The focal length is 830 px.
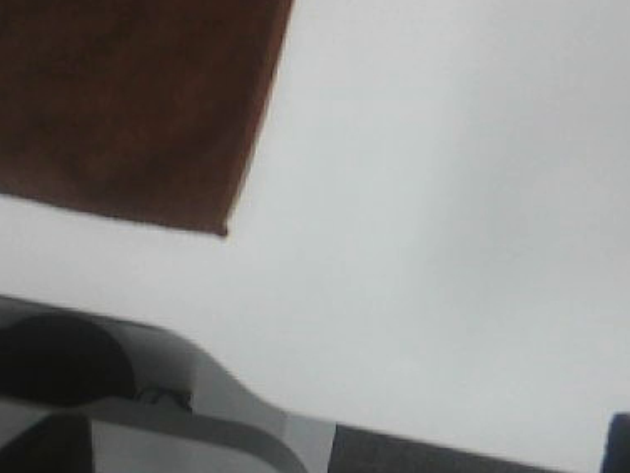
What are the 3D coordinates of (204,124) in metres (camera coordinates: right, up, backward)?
(-0.040, 0.041, -0.307)

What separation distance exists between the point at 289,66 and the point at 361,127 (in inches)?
1.32

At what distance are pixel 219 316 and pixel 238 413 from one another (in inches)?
1.59

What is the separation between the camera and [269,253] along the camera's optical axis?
1.032 ft

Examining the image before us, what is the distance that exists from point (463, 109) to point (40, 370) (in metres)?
0.20

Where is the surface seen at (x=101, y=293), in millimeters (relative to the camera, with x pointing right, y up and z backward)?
(-82, -22, -326)

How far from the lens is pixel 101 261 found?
323mm

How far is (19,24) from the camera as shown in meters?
0.31

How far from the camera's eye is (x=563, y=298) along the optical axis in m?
0.31

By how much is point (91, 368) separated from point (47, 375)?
0.02 metres

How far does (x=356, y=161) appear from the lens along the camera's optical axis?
30.4 cm

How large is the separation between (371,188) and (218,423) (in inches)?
4.34

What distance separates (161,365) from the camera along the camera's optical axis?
1.077 feet

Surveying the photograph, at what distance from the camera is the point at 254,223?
313 millimetres

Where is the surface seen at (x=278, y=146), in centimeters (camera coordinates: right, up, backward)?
(-1.3, 3.3, -30.7)

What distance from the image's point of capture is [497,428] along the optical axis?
0.32m

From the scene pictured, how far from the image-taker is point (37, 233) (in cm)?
32.3

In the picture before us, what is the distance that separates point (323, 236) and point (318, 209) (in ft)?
0.03
